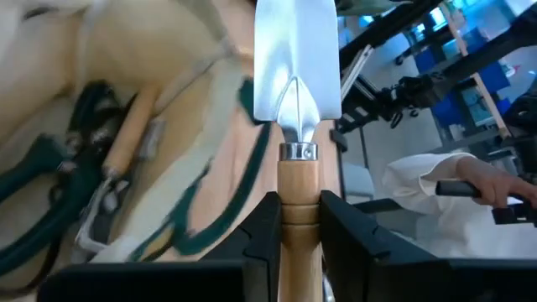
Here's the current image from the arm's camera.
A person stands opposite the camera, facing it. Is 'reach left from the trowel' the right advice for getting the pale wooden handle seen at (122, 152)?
no
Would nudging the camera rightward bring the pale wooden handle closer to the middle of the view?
no
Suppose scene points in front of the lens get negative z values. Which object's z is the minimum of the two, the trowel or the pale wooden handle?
the pale wooden handle
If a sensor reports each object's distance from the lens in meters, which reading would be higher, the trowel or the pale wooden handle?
the pale wooden handle
